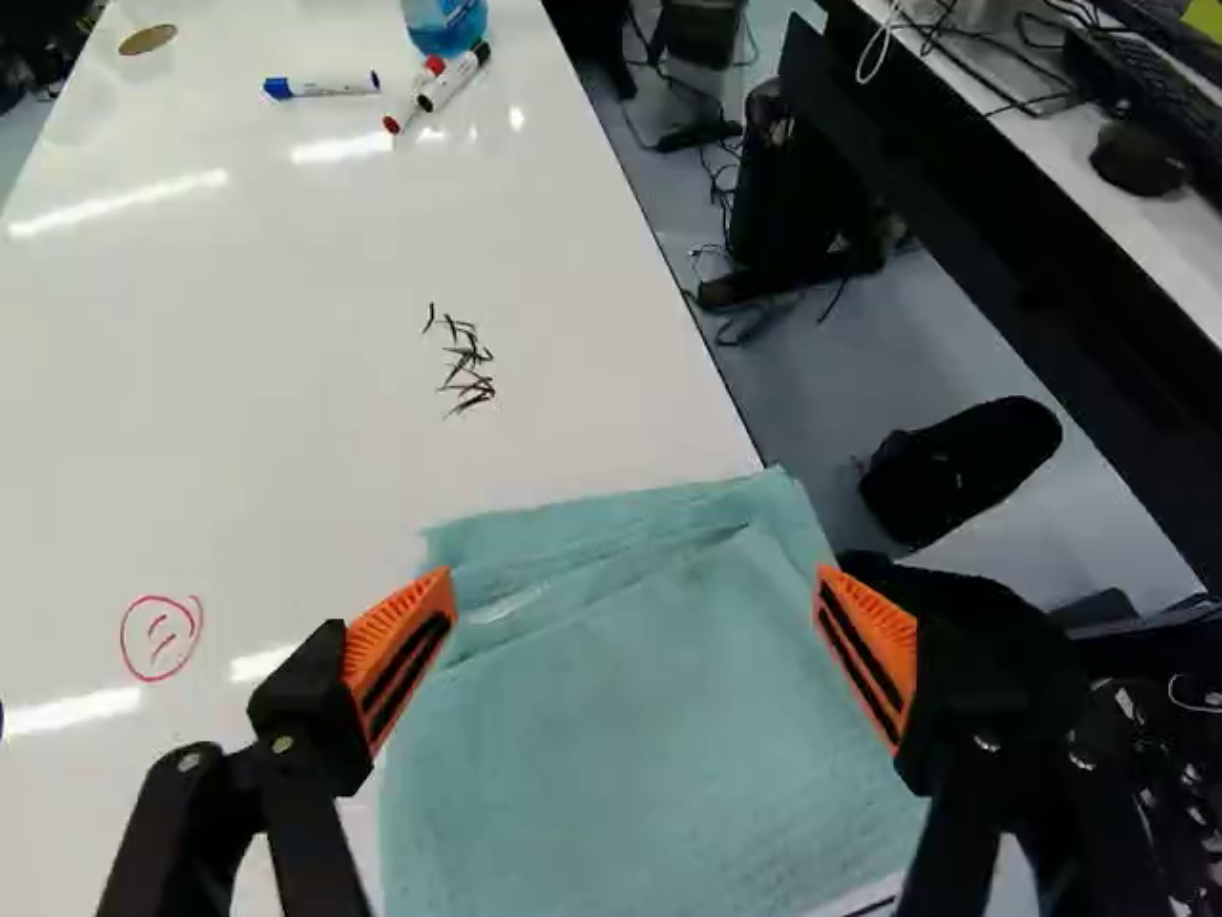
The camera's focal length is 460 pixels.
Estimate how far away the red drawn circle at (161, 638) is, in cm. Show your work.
Physical size ≈ 4.8 cm
Edge pixels: (161, 595), (161, 681)
Size in the image = 681 - 595 = 86 px
Depth = focal length × physical size / size in the image = 460 × 4.8 / 86 = 25.7 cm
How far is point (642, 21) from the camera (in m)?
1.917
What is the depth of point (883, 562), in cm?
94.2
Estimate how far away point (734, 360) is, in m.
1.295
